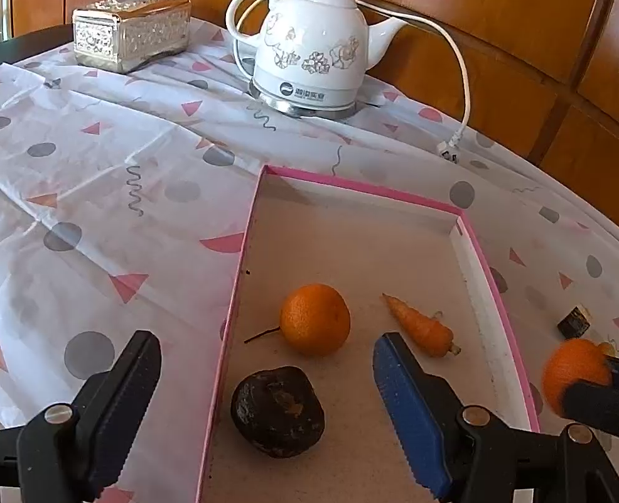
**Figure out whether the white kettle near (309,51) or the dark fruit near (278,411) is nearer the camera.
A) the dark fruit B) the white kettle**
A)

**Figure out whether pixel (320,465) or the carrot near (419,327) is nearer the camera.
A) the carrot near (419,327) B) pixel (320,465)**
B)

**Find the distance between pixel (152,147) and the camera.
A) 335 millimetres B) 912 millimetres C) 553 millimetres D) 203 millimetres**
A)

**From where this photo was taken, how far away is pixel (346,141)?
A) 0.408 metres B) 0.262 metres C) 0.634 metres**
A)

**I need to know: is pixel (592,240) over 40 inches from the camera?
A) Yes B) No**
B)

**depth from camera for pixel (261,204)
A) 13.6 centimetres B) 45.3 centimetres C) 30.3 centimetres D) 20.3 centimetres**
C)

